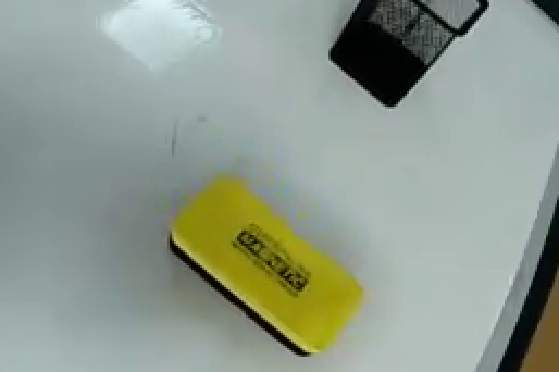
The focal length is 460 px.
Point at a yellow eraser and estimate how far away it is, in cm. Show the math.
Pixel: (301, 296)
Edges: (189, 201), (340, 329)
Size in the image = sqrt((340 - 189)**2 + (329 - 201)**2) = 198 px
True size ~ 10.8 cm
Distance = focal length * true size / size in the image = 460 * 10.8 / 198 = 25.1 cm
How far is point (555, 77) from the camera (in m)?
0.49
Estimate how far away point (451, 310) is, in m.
0.30
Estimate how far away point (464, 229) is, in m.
0.34
